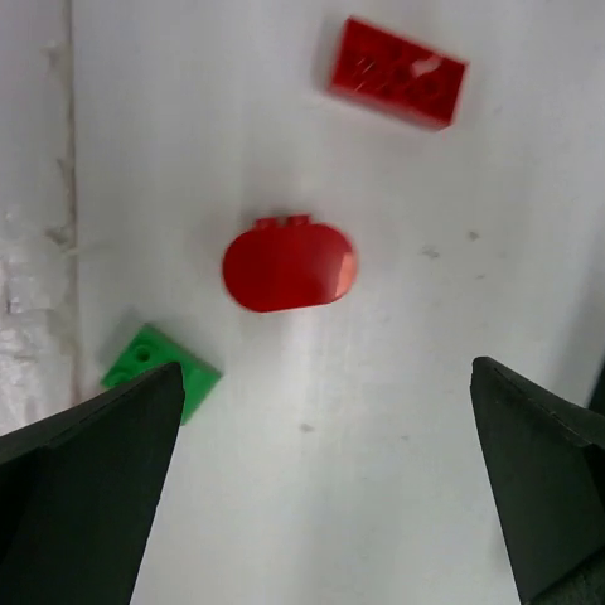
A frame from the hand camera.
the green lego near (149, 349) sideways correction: Left 8.6 centimeters.
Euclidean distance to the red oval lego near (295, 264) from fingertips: 9.2 centimeters.
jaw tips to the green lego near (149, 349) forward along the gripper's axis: 5.3 centimeters.
